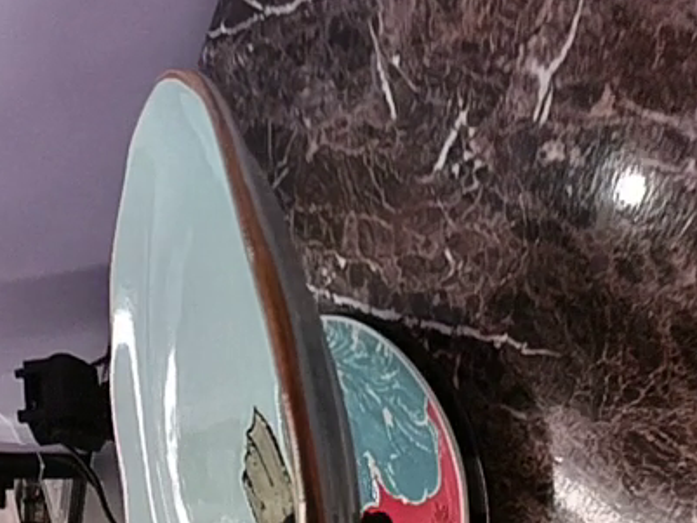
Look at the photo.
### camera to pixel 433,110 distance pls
In camera coordinates, pixel 433,110 has a depth of 348 millimetres.

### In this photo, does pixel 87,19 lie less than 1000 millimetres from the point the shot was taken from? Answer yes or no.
Yes.

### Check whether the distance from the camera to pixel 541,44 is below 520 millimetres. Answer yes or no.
Yes.

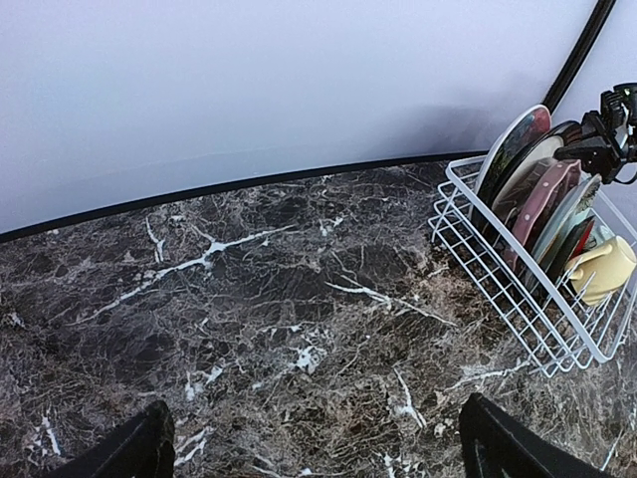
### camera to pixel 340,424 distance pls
In camera coordinates, pixel 340,424 has a depth of 289 millimetres.

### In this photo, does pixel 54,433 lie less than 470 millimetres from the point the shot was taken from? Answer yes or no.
Yes.

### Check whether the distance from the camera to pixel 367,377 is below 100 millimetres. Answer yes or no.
No.

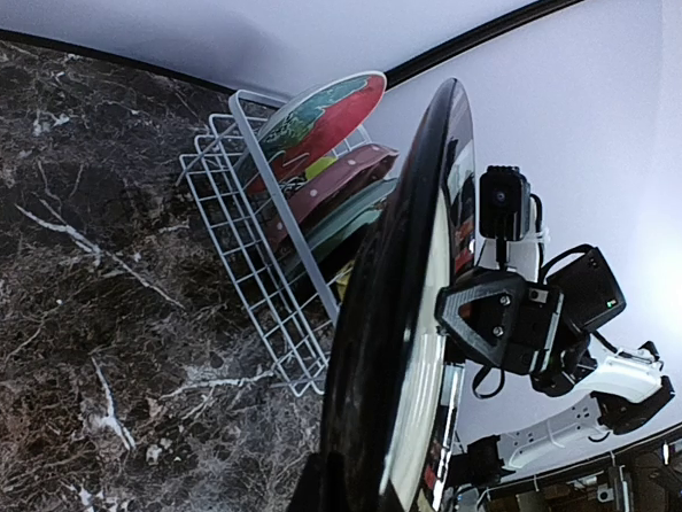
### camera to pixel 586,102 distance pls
In camera coordinates, pixel 586,102 has a depth of 657 millimetres.

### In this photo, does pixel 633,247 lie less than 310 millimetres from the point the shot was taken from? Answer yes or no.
No.

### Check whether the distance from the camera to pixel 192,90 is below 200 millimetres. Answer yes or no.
No.

